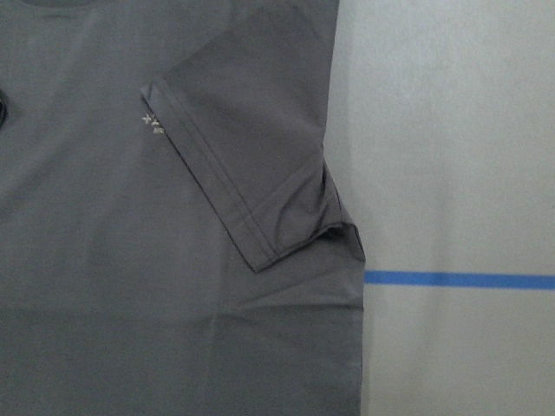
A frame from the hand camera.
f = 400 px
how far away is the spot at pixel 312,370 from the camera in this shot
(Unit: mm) The spot at pixel 312,370 sits about 288 mm away.
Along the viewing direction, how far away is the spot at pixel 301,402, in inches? Close to 11.3 in.
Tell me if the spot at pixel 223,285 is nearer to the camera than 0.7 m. yes
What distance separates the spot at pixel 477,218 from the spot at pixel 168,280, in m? 0.230 m or so.
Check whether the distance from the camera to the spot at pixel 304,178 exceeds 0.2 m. yes
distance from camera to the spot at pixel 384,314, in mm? About 284 mm from the camera.
